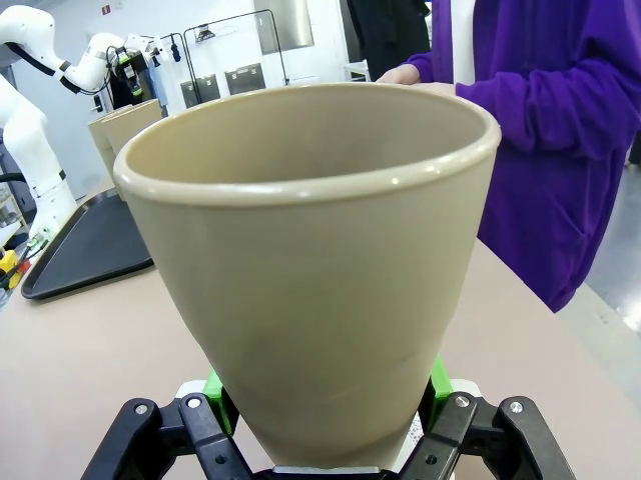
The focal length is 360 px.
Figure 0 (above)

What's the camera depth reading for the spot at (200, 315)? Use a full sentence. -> The spot at (200, 315) lies at roughly 70 mm from the camera.
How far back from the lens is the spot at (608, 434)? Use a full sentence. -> The spot at (608, 434) is at a depth of 137 mm.
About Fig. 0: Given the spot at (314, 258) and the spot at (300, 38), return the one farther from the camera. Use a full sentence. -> Between the spot at (314, 258) and the spot at (300, 38), the more distant from the lens is the spot at (300, 38).
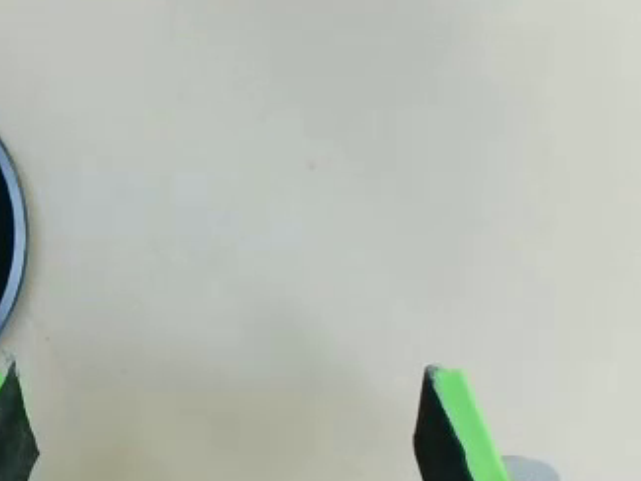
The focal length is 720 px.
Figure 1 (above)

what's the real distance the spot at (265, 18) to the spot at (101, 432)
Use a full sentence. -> Measured point to point, the spot at (265, 18) and the spot at (101, 432) are 164 mm apart.
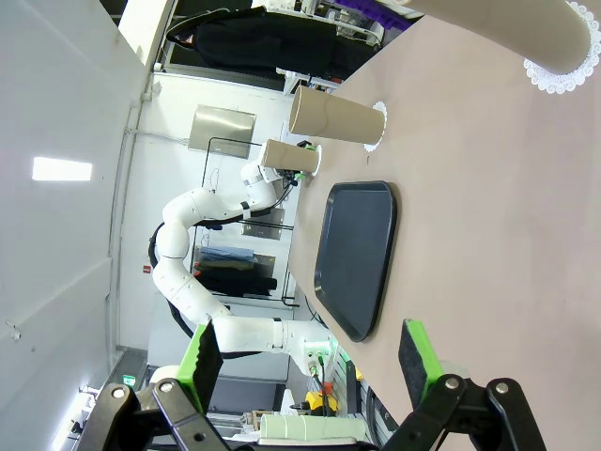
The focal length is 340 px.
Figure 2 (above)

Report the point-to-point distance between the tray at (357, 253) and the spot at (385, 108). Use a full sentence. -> The spot at (385, 108) lies at a distance from the tray at (357, 253) of about 263 mm.
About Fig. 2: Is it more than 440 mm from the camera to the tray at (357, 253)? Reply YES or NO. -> YES
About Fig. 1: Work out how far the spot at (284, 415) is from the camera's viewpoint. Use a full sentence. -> The photo places the spot at (284, 415) at a depth of 254 mm.
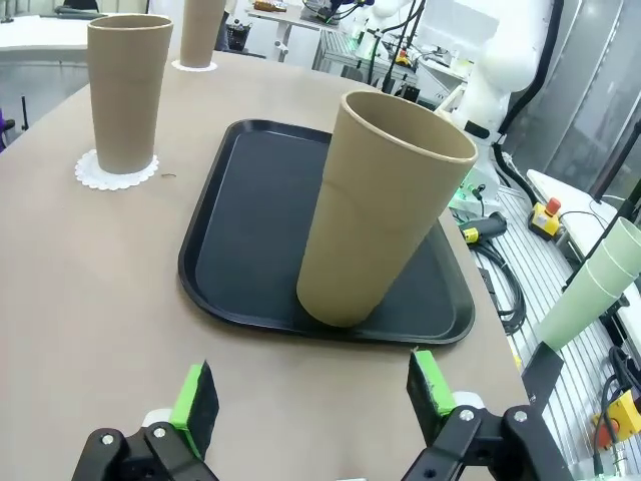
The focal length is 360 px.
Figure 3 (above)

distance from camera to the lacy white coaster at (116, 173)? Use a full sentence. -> Measured from the camera, the lacy white coaster at (116, 173) is 345 mm away.
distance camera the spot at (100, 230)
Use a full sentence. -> The spot at (100, 230) has a depth from the camera of 282 mm.
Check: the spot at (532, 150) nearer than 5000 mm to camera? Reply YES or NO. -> YES
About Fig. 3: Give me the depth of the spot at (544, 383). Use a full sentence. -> The depth of the spot at (544, 383) is 445 mm.
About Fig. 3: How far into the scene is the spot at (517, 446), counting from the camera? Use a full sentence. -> The spot at (517, 446) sits 82 mm from the camera.
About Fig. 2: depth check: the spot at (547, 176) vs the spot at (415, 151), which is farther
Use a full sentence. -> Out of the spot at (547, 176) and the spot at (415, 151), the one further from the camera is the spot at (415, 151).
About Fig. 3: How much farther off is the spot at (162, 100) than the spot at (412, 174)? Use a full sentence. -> The distance from the camera to the spot at (162, 100) minus the distance to the spot at (412, 174) comes out to 358 mm.
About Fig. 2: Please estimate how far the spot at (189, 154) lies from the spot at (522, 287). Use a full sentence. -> As the crow flies, the spot at (189, 154) to the spot at (522, 287) is 4407 mm.
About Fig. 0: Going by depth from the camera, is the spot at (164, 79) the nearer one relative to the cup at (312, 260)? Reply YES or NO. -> NO
